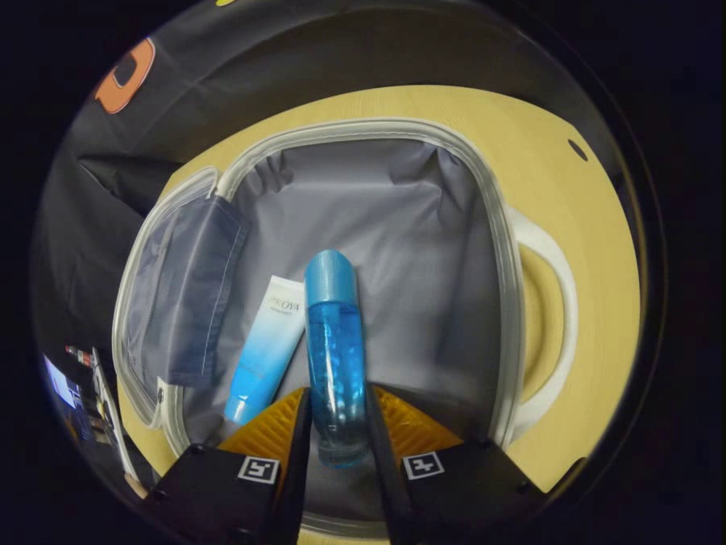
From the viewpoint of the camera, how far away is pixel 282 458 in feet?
0.23

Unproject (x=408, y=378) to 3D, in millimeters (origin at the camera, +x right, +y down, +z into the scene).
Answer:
(29, 72, 149)

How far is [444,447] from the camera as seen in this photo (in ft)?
0.25

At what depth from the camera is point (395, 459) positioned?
70 millimetres

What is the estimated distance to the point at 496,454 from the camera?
62mm

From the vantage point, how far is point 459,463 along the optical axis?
0.199 ft

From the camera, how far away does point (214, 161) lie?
13.80 inches

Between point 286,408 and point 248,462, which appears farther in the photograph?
point 286,408

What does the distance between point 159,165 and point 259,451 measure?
0.70 meters

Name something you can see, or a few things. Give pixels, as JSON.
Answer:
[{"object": "white-to-blue squeeze tube", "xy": [265, 351]}, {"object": "rounded blue cap", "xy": [330, 279]}]

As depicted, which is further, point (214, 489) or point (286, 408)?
point (286, 408)

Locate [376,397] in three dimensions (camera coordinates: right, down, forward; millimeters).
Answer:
(9, 72, 121)

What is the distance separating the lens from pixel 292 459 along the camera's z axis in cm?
6.9

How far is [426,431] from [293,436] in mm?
56

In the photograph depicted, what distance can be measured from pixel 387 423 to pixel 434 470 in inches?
1.66

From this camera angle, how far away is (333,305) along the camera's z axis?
5.65 inches

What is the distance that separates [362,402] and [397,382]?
0.108 feet
